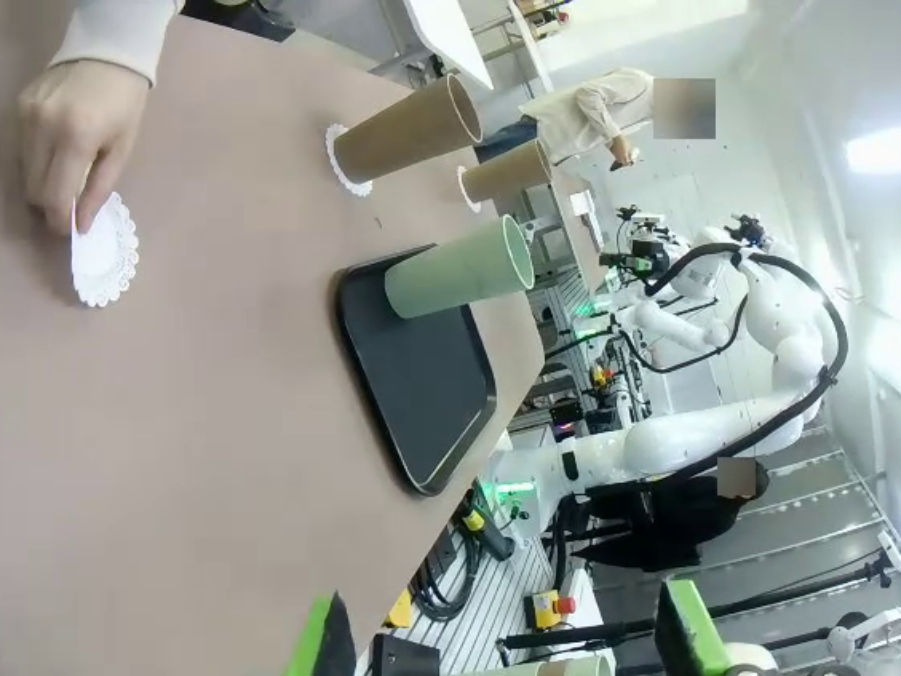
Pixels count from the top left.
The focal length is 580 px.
(1) the mint cup seen at column 484, row 264 how wide
[1] 1.7 inches
[2] 2.8 inches
[3] 7.7 inches
[4] 4.6 inches
Solution: [2]
(2) How far does the mint cup seen at column 484, row 264 extend at its longest?
[1] 4.3 inches
[2] 2.8 inches
[3] 6.8 inches
Solution: [3]
(3) How far does the camera sit from the smooth black tray seen at column 425, row 371?
[1] 27.6 inches
[2] 45.7 inches
Solution: [1]
